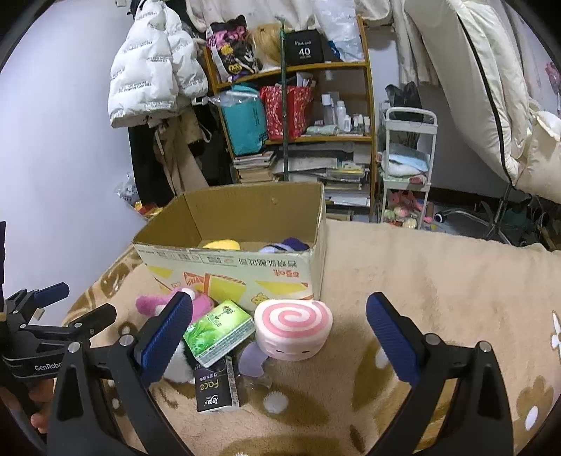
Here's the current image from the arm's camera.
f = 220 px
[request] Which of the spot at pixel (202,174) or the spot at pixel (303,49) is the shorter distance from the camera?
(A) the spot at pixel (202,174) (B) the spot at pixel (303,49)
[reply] B
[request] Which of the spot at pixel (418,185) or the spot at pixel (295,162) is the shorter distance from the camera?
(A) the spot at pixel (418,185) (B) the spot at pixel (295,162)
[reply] A
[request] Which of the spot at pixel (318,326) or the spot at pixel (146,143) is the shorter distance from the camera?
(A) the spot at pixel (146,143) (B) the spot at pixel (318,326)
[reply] B
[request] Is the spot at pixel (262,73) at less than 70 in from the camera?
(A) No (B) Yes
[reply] B
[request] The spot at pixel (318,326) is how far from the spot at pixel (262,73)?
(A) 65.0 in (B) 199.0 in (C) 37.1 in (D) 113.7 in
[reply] C
